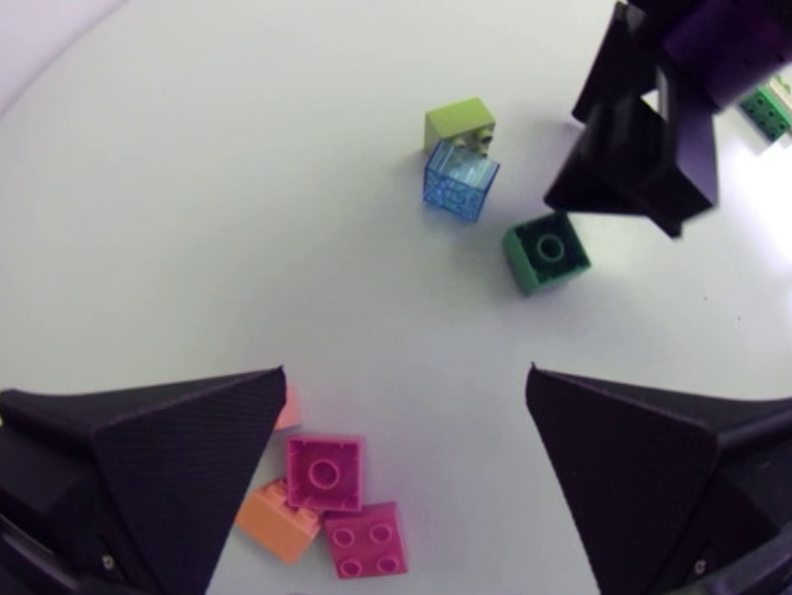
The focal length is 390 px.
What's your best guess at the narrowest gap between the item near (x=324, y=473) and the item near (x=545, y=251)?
9.7 cm

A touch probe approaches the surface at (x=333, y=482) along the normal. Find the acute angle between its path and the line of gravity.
6 degrees

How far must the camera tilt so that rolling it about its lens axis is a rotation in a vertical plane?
76 degrees

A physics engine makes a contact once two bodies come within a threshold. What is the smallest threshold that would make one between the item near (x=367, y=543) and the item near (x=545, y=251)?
11.1 cm

